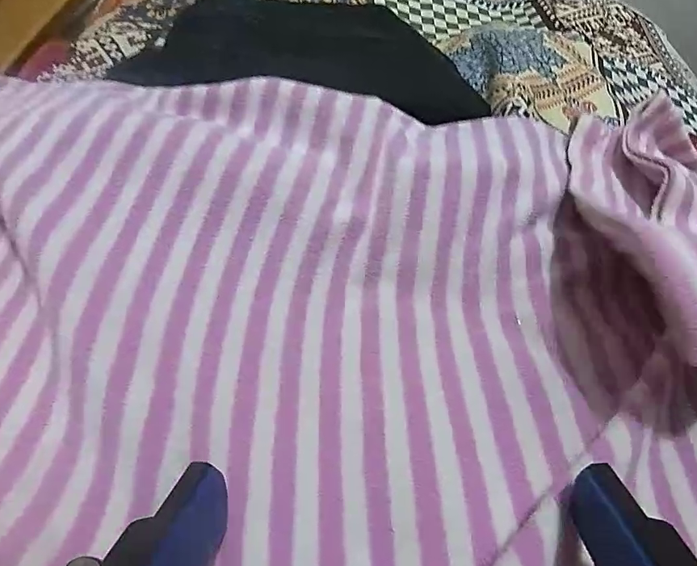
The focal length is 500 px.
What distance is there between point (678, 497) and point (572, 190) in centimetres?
13.8

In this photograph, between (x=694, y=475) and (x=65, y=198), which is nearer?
(x=694, y=475)

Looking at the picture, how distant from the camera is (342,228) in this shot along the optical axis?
0.630 feet

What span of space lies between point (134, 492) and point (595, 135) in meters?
0.267

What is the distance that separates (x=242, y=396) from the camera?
0.456ft

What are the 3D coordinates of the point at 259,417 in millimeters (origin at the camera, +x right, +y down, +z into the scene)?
(-26, 38, 135)

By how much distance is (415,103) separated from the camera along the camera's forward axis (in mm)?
291

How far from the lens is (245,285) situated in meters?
0.165

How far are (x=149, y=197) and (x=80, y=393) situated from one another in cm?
7.6

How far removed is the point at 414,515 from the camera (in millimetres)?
118

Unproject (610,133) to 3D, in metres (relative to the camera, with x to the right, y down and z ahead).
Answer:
(0.143, -0.088, 0.240)

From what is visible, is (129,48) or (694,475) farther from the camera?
(129,48)

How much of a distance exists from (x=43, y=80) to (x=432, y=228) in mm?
336

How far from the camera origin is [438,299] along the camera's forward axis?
0.597ft

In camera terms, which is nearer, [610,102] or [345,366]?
[345,366]

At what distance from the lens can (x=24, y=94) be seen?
0.191 metres

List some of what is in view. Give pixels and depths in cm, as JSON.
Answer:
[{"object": "black garment", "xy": [317, 52], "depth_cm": 33.4}, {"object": "patchwork bedspread", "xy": [559, 52], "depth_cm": 39.0}, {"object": "striped pants", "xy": [268, 334], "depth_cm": 15.6}]

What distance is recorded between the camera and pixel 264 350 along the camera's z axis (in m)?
0.151
